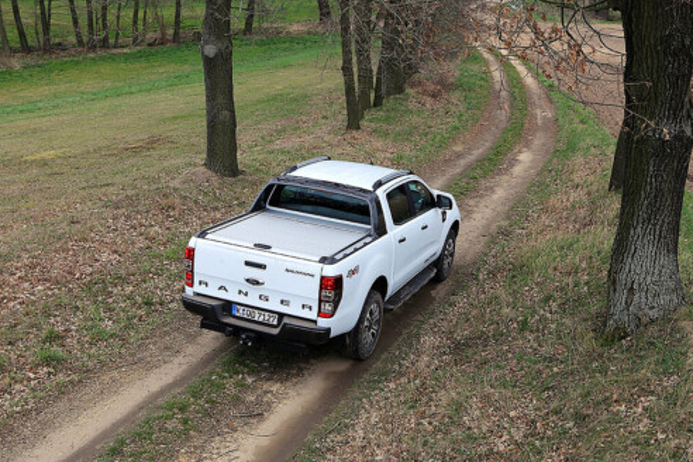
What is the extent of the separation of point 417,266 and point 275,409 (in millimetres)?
3228

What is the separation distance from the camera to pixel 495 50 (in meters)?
6.53

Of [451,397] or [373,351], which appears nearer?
[451,397]

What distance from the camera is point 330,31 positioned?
61.5 feet

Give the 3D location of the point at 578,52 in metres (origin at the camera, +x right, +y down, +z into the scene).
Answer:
(2.08, -1.60, 6.18)

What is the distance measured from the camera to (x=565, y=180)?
16.0 meters

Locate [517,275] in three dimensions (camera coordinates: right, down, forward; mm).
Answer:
(2618, 679, 10514)

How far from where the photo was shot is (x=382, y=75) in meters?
24.3

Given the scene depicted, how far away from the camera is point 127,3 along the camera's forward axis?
13.0 meters

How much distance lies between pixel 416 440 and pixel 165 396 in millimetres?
2861

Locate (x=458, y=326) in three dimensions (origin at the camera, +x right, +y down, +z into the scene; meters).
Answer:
(1.51, 1.28, 9.28)

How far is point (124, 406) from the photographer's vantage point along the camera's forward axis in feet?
24.6

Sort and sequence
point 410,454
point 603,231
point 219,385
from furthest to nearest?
point 603,231 → point 219,385 → point 410,454

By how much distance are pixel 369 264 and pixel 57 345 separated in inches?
159

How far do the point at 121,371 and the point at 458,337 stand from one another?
4.21 metres

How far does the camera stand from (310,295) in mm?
7453

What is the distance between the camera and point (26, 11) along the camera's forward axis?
60.7m

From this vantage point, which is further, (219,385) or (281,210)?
(281,210)

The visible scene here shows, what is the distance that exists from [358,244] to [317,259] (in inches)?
33.1

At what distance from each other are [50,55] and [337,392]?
48.2 meters

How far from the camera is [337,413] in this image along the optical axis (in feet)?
24.3

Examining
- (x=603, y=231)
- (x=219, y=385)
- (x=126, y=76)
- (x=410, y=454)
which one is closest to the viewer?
(x=410, y=454)

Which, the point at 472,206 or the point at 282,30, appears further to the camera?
the point at 282,30
